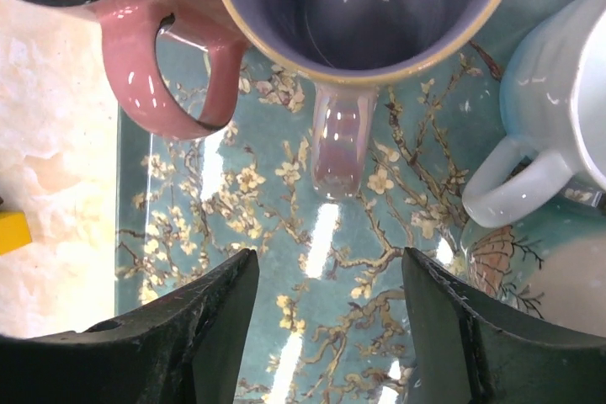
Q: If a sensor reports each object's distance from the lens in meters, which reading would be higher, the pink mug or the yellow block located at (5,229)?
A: The yellow block
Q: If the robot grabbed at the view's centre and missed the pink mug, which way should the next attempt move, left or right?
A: Left
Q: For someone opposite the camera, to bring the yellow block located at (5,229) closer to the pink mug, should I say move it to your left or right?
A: Left
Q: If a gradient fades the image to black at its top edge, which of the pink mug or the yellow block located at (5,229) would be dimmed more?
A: The pink mug
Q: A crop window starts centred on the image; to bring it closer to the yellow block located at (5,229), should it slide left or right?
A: Left
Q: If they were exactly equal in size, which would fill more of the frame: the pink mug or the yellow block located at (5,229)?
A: The pink mug
